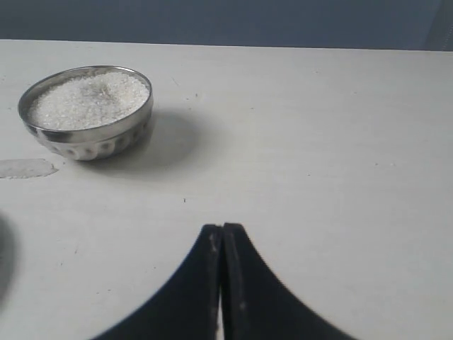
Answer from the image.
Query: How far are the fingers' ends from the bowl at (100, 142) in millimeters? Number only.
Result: 266
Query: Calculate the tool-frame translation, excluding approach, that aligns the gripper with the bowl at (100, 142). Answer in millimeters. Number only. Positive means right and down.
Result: -122, 38
